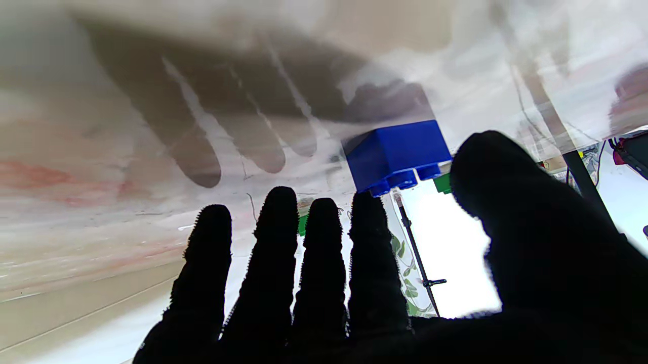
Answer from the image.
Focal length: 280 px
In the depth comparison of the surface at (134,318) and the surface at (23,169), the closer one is the surface at (23,169).
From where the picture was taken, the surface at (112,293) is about 419 millimeters away.
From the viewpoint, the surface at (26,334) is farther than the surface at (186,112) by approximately 274 millimeters.
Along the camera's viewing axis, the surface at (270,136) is 90 millimeters out.
